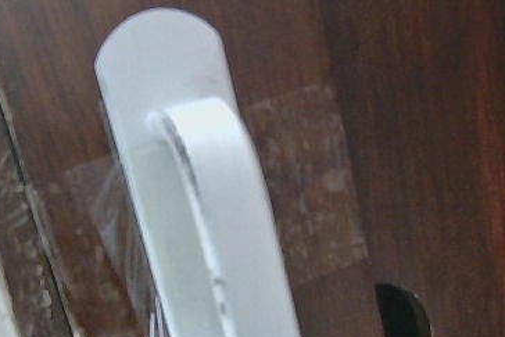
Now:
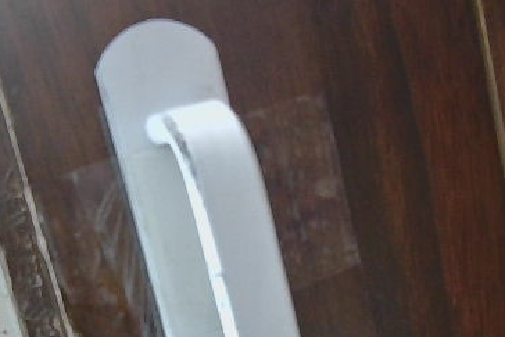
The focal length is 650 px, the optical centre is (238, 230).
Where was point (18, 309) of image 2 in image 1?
[21, 334]
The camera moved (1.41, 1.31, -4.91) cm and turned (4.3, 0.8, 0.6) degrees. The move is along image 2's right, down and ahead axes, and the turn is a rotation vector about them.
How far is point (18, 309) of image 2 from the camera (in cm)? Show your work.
Match in image 1: (21, 334)
Lens distortion: small
Without the rotation = (21, 334) rotated by (-4.3, -0.8, -0.6) degrees = (9, 388)
Shift in y = 388 - 309 = 79 px
Pixels from centre = 388 - 230 = 158 px
Depth = (focal length * move down - pixels from centre * move ahead) / shift = (650 * 1.31 - 158 * (-4.91)) / 79 = (851.5 - (-775.78)) / 79 = 1627.28 / 79 = 20.6 cm
